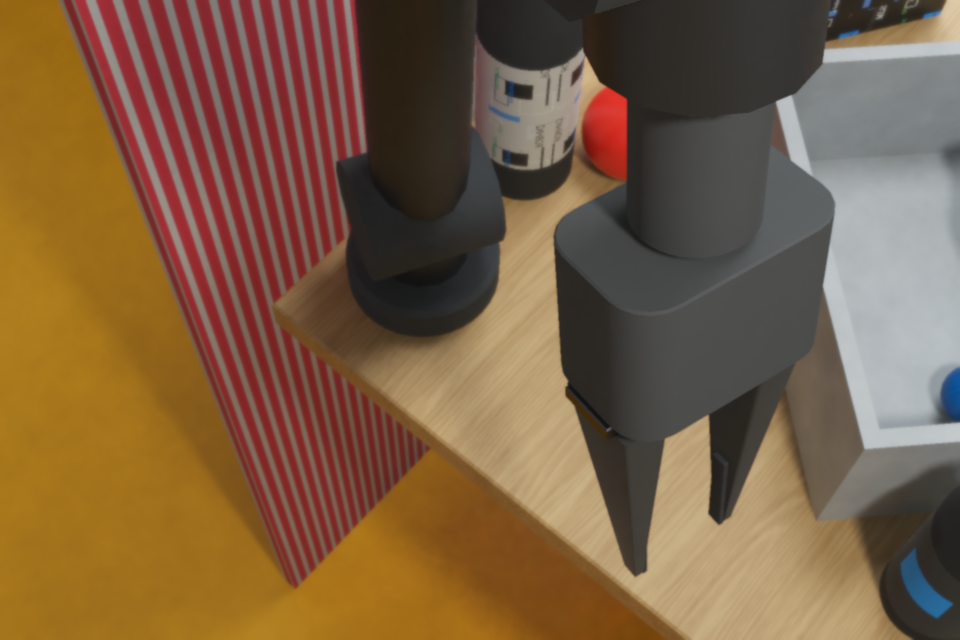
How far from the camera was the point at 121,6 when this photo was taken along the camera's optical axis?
780 mm

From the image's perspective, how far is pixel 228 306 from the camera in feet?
3.642

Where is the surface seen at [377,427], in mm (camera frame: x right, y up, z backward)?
(-127, -133, -1596)

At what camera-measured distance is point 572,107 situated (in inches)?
35.62

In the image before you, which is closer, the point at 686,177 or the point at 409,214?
the point at 686,177

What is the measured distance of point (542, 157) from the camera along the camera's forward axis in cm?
93.3

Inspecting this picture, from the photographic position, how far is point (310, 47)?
3.183 feet

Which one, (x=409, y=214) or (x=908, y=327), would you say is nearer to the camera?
(x=409, y=214)

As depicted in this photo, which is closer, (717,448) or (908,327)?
(717,448)

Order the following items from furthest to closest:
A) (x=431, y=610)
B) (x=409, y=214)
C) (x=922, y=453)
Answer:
1. (x=431, y=610)
2. (x=409, y=214)
3. (x=922, y=453)

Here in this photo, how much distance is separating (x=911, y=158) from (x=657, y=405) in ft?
2.213

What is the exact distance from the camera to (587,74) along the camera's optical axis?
1.039 meters

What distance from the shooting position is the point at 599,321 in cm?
39.0

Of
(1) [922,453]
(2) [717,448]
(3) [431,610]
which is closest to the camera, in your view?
(2) [717,448]

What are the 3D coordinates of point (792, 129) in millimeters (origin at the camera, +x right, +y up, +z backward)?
(210, 128, -864)

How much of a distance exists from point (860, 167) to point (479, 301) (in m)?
0.324

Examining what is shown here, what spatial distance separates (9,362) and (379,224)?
124.2 cm

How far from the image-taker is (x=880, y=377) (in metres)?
0.905

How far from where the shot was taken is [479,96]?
0.906m

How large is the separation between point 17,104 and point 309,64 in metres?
1.307

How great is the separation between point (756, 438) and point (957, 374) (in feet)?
1.433

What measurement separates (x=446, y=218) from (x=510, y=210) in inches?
5.99

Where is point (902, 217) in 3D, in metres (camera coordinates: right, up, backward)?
(0.319, 0.077, -0.971)
